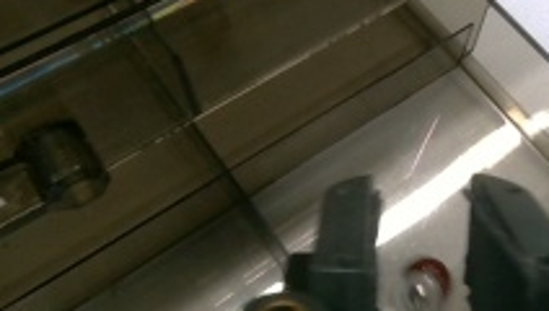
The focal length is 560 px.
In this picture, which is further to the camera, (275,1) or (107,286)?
(107,286)

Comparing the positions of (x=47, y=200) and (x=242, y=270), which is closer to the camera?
(x=47, y=200)

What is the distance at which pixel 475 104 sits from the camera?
0.149m

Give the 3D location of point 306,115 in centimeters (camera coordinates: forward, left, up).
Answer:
(13.2, -0.8, 0.9)

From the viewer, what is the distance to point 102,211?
0.113 metres

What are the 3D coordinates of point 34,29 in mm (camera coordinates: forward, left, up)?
(76, 29, 15)

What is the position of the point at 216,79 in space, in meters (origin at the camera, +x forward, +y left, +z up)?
(0.103, 0.010, 0.013)

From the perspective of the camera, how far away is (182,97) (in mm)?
101

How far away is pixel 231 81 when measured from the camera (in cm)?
10.6

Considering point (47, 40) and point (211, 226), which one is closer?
point (47, 40)

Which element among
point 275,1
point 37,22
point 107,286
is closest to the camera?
point 37,22

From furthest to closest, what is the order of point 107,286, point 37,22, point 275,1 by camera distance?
point 107,286 > point 275,1 > point 37,22

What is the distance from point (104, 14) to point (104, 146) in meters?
0.025

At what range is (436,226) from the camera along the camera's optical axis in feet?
0.440

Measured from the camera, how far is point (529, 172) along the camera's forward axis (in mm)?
139

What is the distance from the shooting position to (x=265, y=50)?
10.5 cm

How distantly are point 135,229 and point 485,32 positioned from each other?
0.096 metres

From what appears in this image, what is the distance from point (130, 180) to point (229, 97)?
24 mm

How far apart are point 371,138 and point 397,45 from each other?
2.6cm

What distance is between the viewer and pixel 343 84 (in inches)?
5.20

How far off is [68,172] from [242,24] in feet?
0.118

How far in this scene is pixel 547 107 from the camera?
0.134 metres
